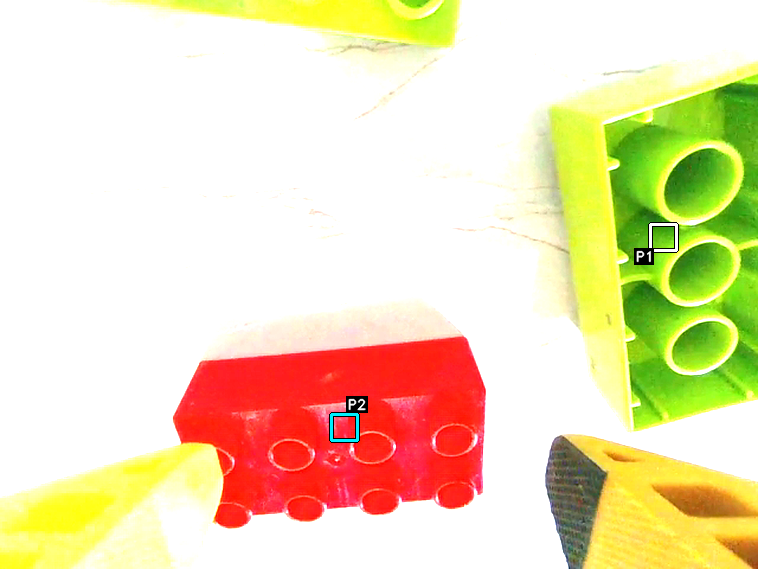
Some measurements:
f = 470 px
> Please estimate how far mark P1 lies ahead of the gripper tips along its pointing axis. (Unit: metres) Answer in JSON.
{"result_m": 0.007}
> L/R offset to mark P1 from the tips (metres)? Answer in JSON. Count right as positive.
{"right_m": 0.048}
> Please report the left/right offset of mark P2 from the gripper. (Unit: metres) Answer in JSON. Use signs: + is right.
{"right_m": -0.008}
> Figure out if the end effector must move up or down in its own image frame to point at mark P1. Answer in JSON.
{"result": "up"}
